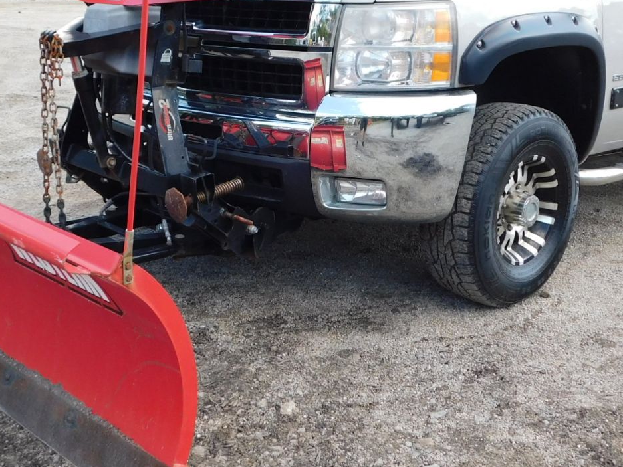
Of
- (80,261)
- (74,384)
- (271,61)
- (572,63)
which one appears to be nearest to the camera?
(80,261)

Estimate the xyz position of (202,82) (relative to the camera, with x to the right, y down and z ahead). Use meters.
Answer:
(-0.45, -0.63, 3.43)

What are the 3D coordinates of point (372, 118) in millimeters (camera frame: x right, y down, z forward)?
(217, -411, 2966)

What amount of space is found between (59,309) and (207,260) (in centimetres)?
162

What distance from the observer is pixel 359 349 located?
338 centimetres

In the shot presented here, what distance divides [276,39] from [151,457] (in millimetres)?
1572

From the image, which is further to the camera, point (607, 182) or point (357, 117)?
point (607, 182)

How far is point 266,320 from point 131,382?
120 cm

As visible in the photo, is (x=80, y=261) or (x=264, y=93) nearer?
(x=80, y=261)

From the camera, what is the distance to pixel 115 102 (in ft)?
11.2

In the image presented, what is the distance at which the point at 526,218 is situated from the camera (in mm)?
3680

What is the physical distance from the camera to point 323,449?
271cm

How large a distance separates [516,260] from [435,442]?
4.01 feet

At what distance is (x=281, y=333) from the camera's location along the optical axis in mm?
3506

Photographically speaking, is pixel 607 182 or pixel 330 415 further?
pixel 607 182

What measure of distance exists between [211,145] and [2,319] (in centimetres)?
100

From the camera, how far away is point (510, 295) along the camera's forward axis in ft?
12.0

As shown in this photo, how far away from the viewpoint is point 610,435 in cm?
283

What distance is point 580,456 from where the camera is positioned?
2.71 metres

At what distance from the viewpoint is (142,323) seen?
233cm

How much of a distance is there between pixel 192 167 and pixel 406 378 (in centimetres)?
112

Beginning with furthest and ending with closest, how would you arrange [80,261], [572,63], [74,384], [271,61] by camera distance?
1. [572,63]
2. [271,61]
3. [74,384]
4. [80,261]

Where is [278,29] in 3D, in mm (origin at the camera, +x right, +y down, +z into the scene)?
(-128, -783, 3156)
